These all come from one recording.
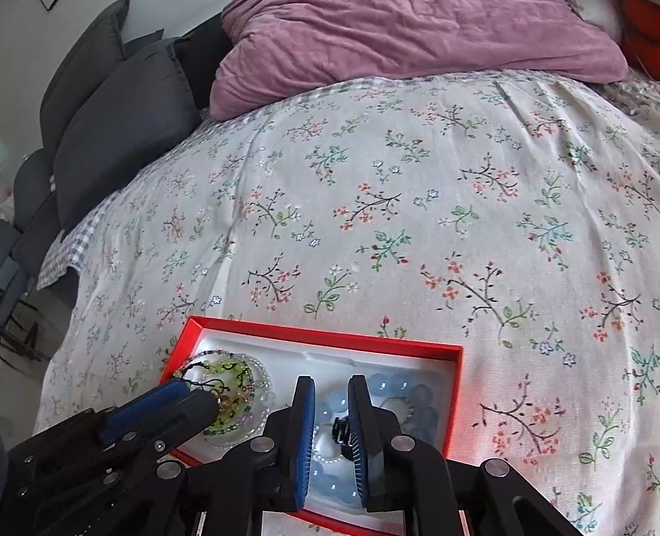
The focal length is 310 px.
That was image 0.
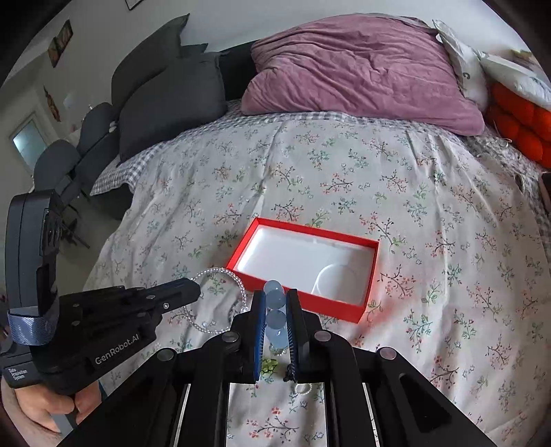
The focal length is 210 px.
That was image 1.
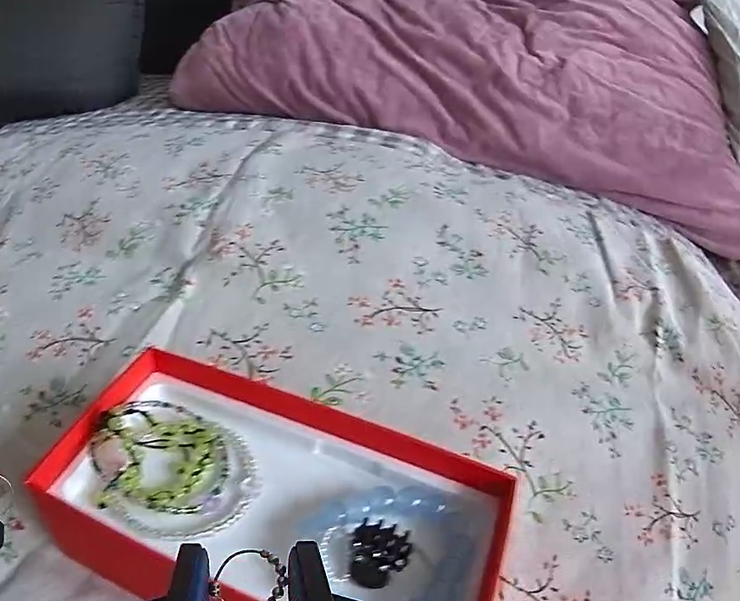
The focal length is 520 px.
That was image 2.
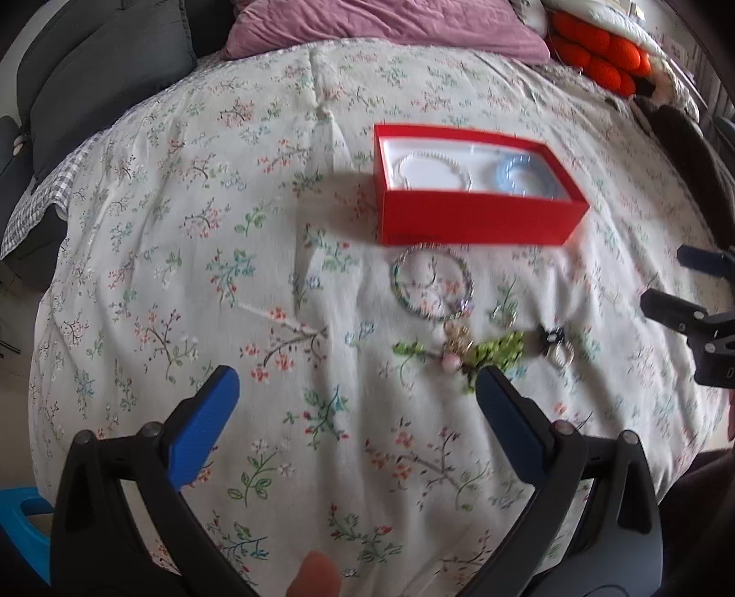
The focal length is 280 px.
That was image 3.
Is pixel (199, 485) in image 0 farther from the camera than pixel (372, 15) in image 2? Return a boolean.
False

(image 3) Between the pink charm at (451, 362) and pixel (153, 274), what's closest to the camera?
The pink charm at (451, 362).

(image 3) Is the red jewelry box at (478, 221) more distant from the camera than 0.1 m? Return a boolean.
True

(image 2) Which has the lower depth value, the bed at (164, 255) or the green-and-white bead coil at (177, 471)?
The green-and-white bead coil.

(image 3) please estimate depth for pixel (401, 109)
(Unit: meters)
0.302 m.

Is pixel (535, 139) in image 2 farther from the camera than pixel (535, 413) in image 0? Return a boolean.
True

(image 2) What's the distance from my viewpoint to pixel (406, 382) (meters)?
0.299 m.

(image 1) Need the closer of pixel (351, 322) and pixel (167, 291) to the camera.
Pixel (167, 291).

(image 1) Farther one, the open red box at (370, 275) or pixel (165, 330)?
Pixel (165, 330).

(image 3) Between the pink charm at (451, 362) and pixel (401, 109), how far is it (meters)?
0.303 m.

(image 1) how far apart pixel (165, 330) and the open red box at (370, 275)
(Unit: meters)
0.308 m.

